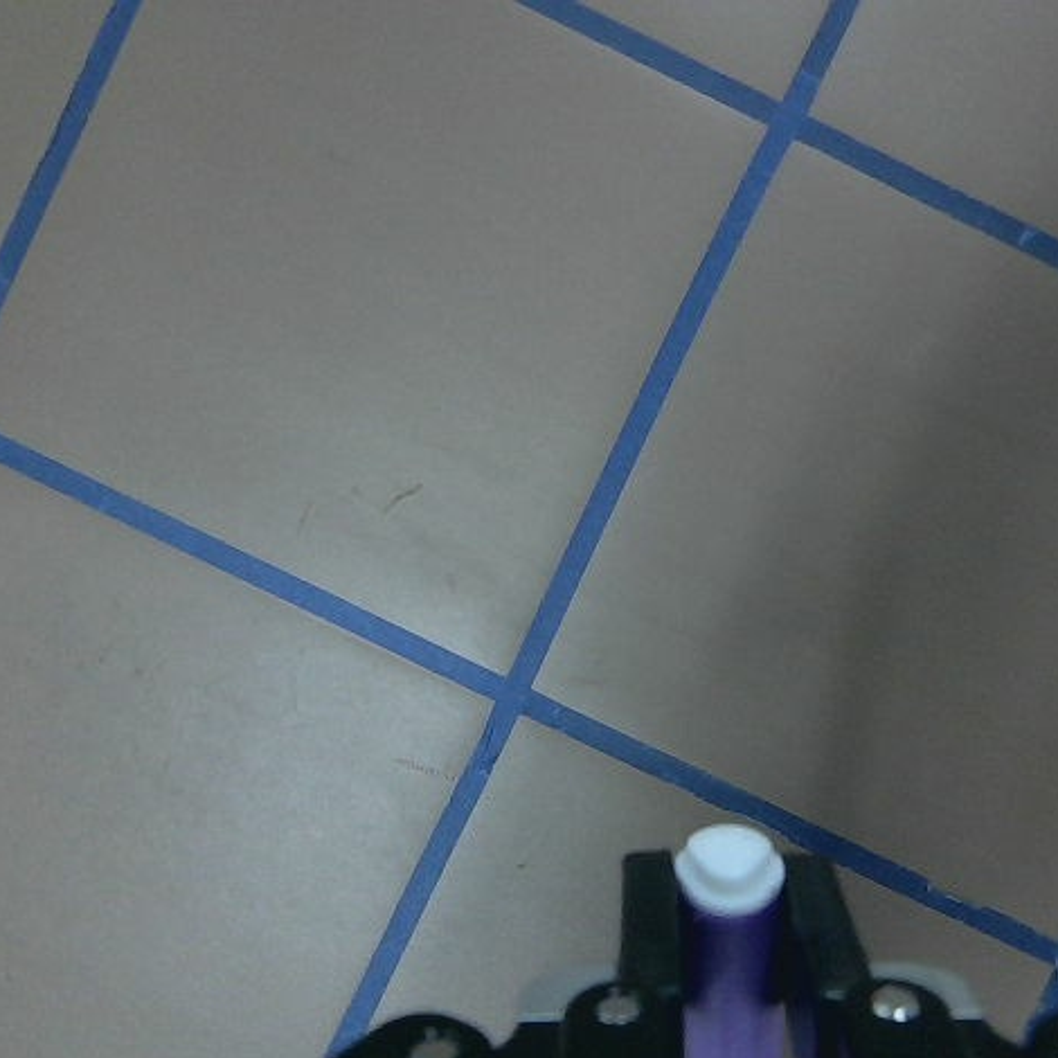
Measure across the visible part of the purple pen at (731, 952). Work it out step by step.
True size ≈ 1.1 cm
Edges: (685, 952), (773, 952)
Apparent size = 773 − 685 = 88 px
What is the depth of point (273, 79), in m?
0.392
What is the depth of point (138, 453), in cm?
39.7
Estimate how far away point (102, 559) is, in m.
0.399
